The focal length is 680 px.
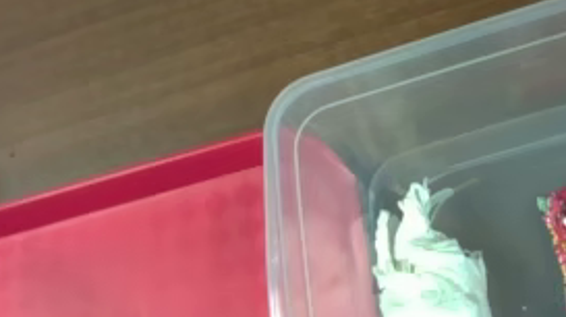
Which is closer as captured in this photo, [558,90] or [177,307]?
[558,90]

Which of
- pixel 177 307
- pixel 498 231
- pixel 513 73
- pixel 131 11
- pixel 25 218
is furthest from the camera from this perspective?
pixel 131 11

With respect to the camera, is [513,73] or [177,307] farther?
[177,307]

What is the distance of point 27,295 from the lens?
394mm

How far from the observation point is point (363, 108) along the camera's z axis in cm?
25.7

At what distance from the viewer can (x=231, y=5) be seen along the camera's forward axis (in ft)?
1.364

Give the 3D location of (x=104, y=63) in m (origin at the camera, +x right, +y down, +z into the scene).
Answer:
(-0.106, -0.059, 0.440)

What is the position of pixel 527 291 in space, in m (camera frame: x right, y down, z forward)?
(0.106, 0.058, 0.280)

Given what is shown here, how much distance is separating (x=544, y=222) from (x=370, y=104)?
0.335 feet

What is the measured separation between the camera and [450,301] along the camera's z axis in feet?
0.844

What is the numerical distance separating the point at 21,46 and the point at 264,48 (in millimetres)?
179

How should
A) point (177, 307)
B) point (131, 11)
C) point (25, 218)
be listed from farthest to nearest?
point (131, 11), point (25, 218), point (177, 307)

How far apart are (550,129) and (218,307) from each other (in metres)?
0.181

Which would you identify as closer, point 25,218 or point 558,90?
point 558,90

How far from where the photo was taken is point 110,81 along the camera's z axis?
0.433m

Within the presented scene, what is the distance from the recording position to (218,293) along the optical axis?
344 millimetres

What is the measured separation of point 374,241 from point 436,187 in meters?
0.042

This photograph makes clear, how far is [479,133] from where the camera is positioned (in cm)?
30.1

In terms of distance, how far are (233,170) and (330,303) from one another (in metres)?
0.136

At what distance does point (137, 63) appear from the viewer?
42.9cm

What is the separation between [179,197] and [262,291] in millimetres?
73

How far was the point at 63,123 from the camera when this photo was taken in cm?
43.6

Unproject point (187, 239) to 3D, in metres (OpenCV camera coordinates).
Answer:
(-0.047, 0.041, 0.363)
